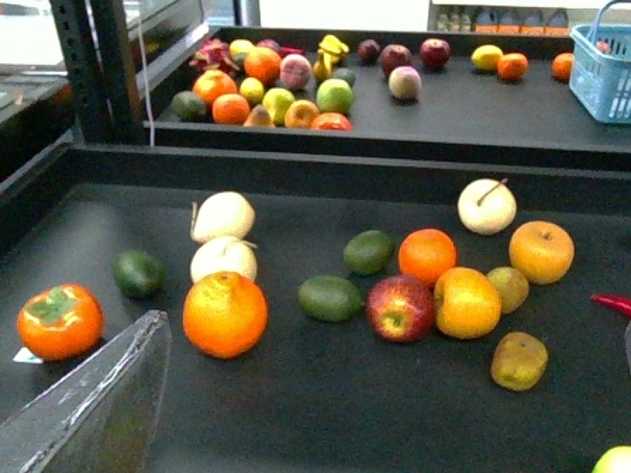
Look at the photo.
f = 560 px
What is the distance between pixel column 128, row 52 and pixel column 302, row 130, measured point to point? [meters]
0.346

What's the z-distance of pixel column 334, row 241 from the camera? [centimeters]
88.3

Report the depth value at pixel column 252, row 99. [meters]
1.434

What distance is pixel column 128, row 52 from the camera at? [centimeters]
100.3

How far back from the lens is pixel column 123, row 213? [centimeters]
96.4

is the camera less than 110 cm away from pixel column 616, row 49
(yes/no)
No

